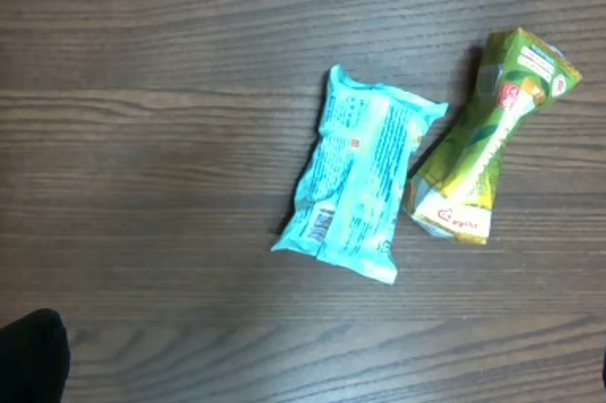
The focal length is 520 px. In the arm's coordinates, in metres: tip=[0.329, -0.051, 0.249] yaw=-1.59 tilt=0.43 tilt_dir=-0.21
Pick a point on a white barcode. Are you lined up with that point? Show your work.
White barcode: at (323, 214)
Spot straight below the gripper: (293, 197)
Gap right in the image ≈ 0.019 m
Gap up in the image ≈ -0.010 m
Image right, in the arm's axes = (cos(yaw), sin(yaw)) = (cos(-1.59), sin(-1.59)) = (-0.019, -1.000)
Image up, in the arm's axes = (-sin(yaw), cos(yaw)) = (1.000, -0.019)
Move = gap right × image right + gap up × image up = 0.019 × (-0.019, -1.000) + (-0.010) × (1.000, -0.019) = (-0.010, -0.019) m
Goal = tip + move = (0.329, -0.051) + (-0.010, -0.019) = (0.319, -0.070) m
Length of the move = √((-0.010)² + (-0.019)²) = 0.021 m
Lined up (within 0.02 m)? 0.021 ≥ 0.02, so no
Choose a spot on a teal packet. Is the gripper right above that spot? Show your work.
Teal packet: at (377, 122)
Spot straight below the gripper: (293, 197)
Gap right in the image ≈ 0.052 m
Gap up in the image ≈ 0.049 m
Image right, in the arm's axes = (cos(yaw), sin(yaw)) = (cos(-1.59), sin(-1.59)) = (-0.019, -1.000)
Image up, in the arm's axes = (-sin(yaw), cos(yaw)) = (1.000, -0.019)
Move = gap right × image right + gap up × image up = 0.052 × (-0.019, -1.000) + 0.049 × (1.000, -0.019) = (0.048, -0.053) m
Goal = tip + move = (0.329, -0.051) + (0.048, -0.053) = (0.377, -0.104) m
Length of the move = √(0.048² + (-0.053)²) = 0.072 m
Lined up (within 0.02 m)? 0.072 ≥ 0.02, so no
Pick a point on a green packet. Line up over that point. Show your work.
Green packet: at (527, 76)
Spot straight below the gripper: (293, 197)
Gap right in the image ≈ 0.132 m
Gap up in the image ≈ 0.075 m
Image right, in the arm's axes = (cos(yaw), sin(yaw)) = (cos(-1.59), sin(-1.59)) = (-0.019, -1.000)
Image up, in the arm's axes = (-sin(yaw), cos(yaw)) = (1.000, -0.019)
Move = gap right × image right + gap up × image up = 0.132 × (-0.019, -1.000) + 0.075 × (1.000, -0.019) = (0.072, -0.133) m
Goal = tip + move = (0.329, -0.051) + (0.072, -0.133) = (0.401, -0.184) m
Length of the move = √(0.072² + (-0.133)²) = 0.151 m
Lined up already (within 0.02 m)? 0.151 ≥ 0.02, so no
